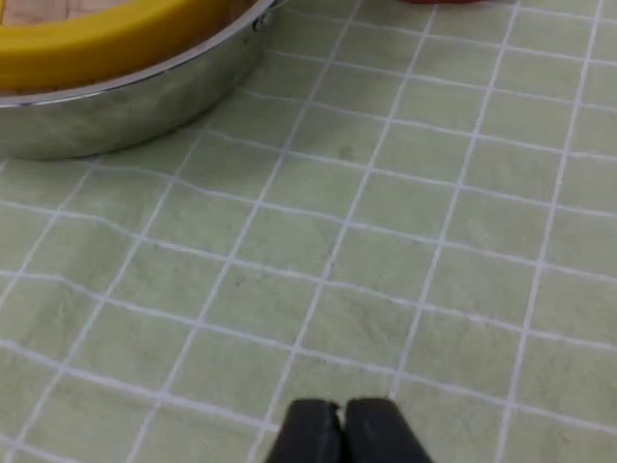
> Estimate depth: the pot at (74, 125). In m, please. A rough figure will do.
The pot at (74, 125) is at a depth of 0.47 m.
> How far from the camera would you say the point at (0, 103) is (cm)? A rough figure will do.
The distance between the lens and the point at (0, 103) is 44 cm.
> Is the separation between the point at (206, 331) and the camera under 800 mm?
Yes.
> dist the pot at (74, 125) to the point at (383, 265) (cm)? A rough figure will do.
A straight line from the pot at (74, 125) to the point at (383, 265) would be 17 cm long.
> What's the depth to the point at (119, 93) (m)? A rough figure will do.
The point at (119, 93) sits 0.45 m from the camera.
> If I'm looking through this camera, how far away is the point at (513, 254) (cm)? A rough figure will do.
Along the camera's viewing axis, the point at (513, 254) is 45 cm out.
